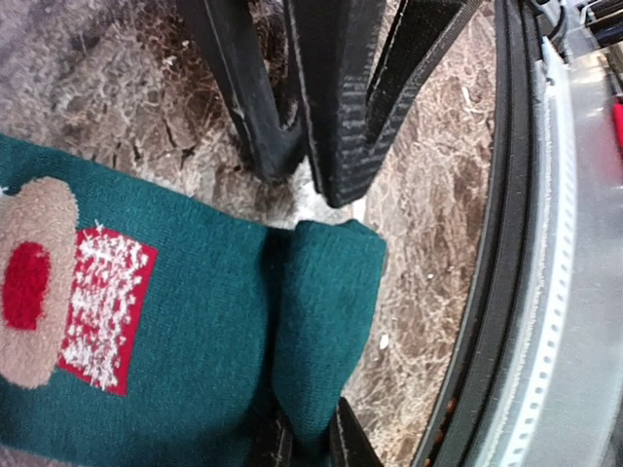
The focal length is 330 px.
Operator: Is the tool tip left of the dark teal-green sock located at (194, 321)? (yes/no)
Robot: No.
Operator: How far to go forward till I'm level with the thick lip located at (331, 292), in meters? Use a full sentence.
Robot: The remaining forward travel before the fingers are even with the thick lip located at (331, 292) is 0.008 meters.
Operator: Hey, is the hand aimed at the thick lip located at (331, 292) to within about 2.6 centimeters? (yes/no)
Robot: No.
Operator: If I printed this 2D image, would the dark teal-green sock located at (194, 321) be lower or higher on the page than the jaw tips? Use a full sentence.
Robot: In the 2D image, the dark teal-green sock located at (194, 321) appears higher than the jaw tips.
